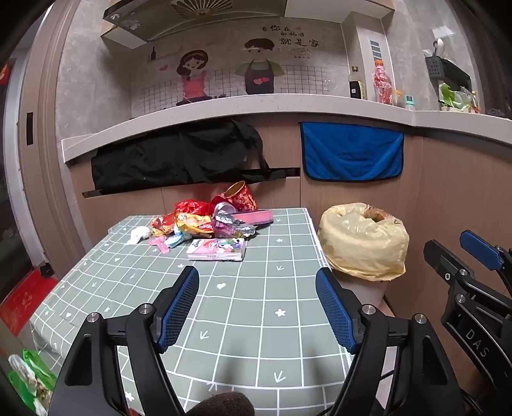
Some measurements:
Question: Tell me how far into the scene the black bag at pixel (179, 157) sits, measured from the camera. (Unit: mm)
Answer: Somewhere near 526 mm.

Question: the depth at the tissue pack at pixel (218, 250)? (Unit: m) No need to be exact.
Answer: I'd estimate 0.37 m.

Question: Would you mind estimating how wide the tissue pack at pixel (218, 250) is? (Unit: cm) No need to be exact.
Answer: My estimate is 4 cm.

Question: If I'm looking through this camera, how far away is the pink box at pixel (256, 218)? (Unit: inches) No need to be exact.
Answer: The pink box at pixel (256, 218) sits about 18 in away.

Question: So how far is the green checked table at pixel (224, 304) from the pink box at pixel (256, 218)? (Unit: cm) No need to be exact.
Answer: About 24 cm, straight-line.

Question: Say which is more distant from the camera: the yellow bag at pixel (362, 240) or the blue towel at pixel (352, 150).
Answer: The blue towel is the more distant one.

